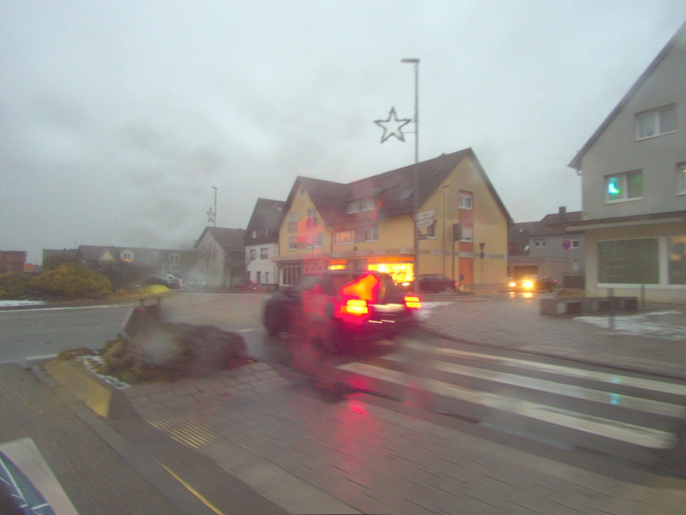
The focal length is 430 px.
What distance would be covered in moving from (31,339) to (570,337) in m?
11.1

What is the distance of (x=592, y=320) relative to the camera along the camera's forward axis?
11028 mm

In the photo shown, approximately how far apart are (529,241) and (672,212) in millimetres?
40147

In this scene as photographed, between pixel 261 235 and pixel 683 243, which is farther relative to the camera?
pixel 261 235

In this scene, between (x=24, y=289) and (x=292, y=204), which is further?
(x=292, y=204)

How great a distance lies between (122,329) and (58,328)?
1.77 meters

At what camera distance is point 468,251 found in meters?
37.0

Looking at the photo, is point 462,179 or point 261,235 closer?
point 462,179

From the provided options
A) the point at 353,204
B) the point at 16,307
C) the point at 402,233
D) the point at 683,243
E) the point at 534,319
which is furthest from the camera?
the point at 353,204

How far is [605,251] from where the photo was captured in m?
21.7

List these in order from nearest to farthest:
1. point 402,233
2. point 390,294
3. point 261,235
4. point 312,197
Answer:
1. point 390,294
2. point 402,233
3. point 312,197
4. point 261,235

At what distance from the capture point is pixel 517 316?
12080 millimetres

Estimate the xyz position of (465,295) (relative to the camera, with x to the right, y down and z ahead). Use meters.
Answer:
(7.89, 2.39, 27.52)

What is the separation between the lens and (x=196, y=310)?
15.4m

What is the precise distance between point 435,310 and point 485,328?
3422mm

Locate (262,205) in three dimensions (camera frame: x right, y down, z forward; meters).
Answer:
(-11.24, -7.04, 59.50)

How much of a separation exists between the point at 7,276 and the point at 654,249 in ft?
93.4

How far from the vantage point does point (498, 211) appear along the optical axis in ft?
131

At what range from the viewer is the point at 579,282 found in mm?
24996

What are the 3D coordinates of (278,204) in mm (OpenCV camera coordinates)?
(-9292, -7415, 61342)

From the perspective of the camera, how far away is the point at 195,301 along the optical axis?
58.9ft

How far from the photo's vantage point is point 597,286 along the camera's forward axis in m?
21.9

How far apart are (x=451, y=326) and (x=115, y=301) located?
40.4 ft
